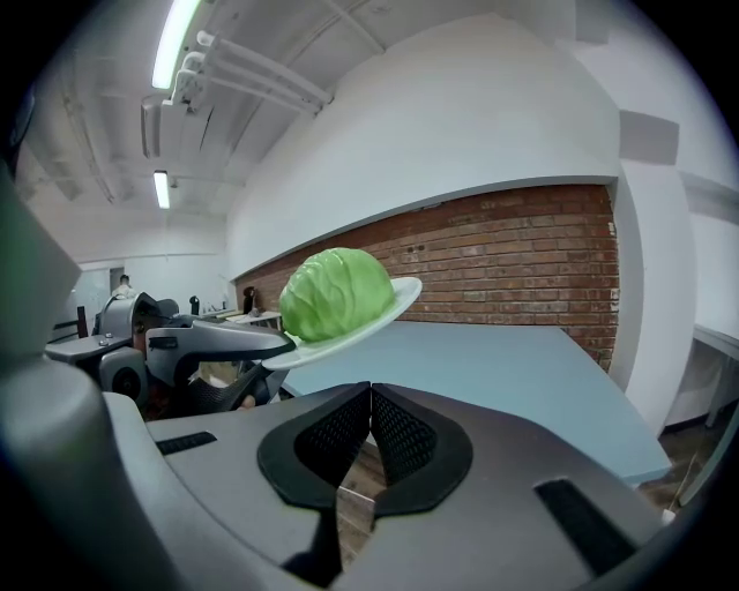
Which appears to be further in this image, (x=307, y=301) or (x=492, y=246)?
(x=492, y=246)

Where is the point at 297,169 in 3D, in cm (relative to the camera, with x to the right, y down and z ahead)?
(-71.4, -121.1, 138.9)

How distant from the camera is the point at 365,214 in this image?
99.6cm

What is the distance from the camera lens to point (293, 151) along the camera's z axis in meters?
1.421

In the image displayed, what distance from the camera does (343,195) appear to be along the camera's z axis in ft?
3.550

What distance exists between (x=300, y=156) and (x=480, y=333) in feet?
6.595

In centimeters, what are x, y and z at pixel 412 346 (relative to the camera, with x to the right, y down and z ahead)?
(15.8, 20.0, 64.5)

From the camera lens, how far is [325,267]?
11.4cm

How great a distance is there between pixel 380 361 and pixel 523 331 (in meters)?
0.620

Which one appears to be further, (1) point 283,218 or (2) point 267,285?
(2) point 267,285

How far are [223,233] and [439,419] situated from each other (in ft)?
16.432

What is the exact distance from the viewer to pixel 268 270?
85.83 inches

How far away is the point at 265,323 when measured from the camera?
182.9 centimetres

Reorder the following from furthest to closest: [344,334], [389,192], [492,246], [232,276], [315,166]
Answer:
1. [232,276]
2. [315,166]
3. [389,192]
4. [492,246]
5. [344,334]

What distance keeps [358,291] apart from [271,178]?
2.466 m

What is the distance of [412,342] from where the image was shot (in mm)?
688

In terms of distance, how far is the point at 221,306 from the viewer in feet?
10.766

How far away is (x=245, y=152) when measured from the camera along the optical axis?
1.747 m

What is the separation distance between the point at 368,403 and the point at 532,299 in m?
0.924

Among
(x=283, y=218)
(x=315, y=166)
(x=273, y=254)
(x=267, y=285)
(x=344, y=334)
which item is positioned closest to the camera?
(x=344, y=334)

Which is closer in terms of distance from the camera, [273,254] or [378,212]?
[378,212]

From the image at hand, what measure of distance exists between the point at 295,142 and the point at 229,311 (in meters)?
3.480

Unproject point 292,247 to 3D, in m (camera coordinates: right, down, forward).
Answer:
(-0.734, -0.441, 1.512)
